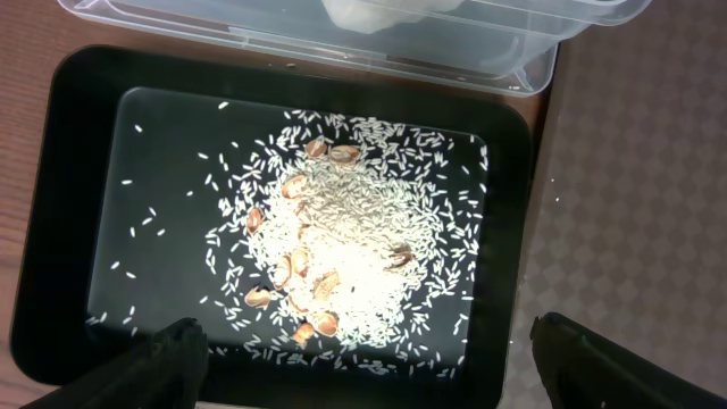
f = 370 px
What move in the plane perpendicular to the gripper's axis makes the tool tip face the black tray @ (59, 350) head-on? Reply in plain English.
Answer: You point straight at the black tray @ (59, 350) after moving 180 mm left and 99 mm down.
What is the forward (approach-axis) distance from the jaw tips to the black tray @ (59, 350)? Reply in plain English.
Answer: The gripper's remaining advance to be level with the black tray @ (59, 350) is 84 mm.
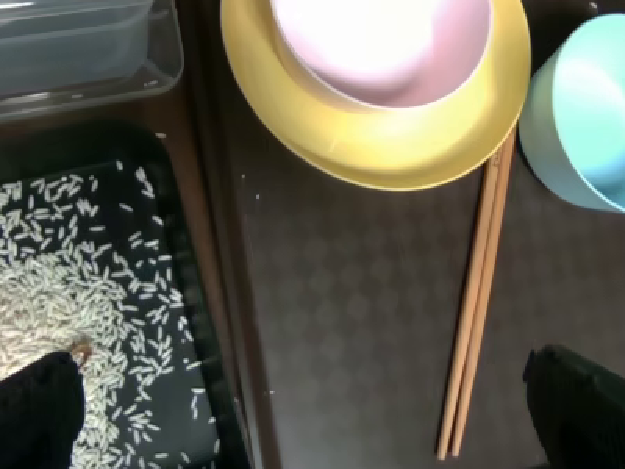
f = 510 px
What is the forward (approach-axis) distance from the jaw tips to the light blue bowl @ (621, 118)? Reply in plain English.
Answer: The gripper's remaining advance to be level with the light blue bowl @ (621, 118) is 252 mm.
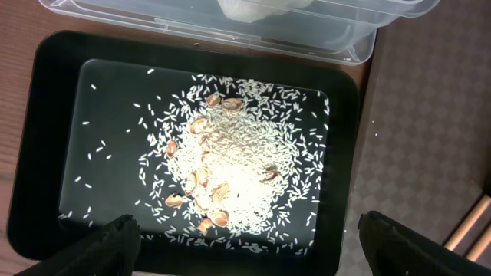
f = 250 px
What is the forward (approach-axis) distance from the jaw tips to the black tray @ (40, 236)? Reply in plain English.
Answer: The gripper's remaining advance to be level with the black tray @ (40, 236) is 84 mm.
